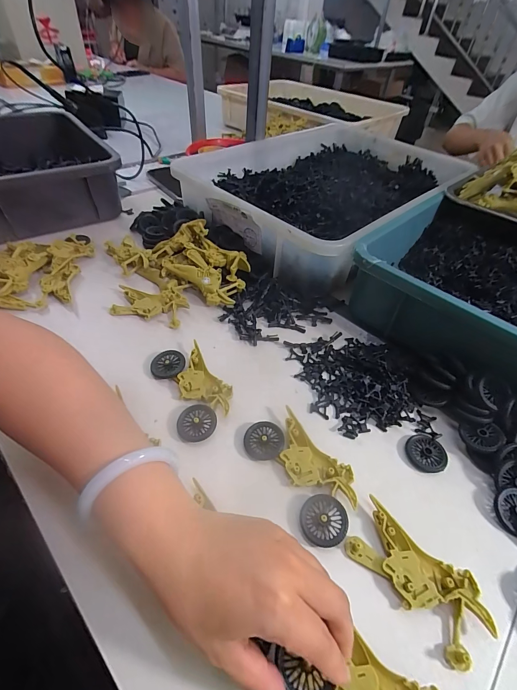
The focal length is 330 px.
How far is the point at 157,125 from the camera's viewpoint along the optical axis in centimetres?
101.3

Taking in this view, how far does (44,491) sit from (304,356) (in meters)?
0.29

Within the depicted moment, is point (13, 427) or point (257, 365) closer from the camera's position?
point (13, 427)

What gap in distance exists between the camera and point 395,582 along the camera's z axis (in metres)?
0.24

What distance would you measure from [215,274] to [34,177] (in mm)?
300

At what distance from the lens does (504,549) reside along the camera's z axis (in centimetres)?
26.7

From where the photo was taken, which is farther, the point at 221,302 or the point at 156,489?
the point at 221,302

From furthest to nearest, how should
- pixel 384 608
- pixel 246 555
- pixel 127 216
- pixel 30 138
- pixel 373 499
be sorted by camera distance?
pixel 30 138 > pixel 127 216 > pixel 373 499 > pixel 384 608 > pixel 246 555

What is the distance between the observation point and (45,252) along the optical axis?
1.522 feet

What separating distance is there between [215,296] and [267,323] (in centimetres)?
7.9

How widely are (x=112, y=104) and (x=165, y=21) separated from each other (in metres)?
1.31

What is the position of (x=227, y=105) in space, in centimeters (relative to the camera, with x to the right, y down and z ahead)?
(-9.4, -73.4, 100.1)

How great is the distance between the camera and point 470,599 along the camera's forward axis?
23.1 cm

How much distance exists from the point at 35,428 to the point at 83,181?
0.45 meters

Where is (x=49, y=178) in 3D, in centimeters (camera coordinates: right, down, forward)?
(-31.2, -24.9, 48.7)

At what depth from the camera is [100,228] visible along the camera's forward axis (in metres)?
0.57

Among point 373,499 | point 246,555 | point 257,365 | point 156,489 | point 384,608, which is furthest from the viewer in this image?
point 257,365

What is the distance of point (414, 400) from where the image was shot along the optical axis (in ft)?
1.17

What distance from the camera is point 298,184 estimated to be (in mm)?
591

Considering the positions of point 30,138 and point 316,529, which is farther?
point 30,138

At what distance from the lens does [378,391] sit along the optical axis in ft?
1.14

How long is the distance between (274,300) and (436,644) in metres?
0.35

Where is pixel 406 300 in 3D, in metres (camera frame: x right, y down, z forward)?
(0.166, -0.050, 0.367)
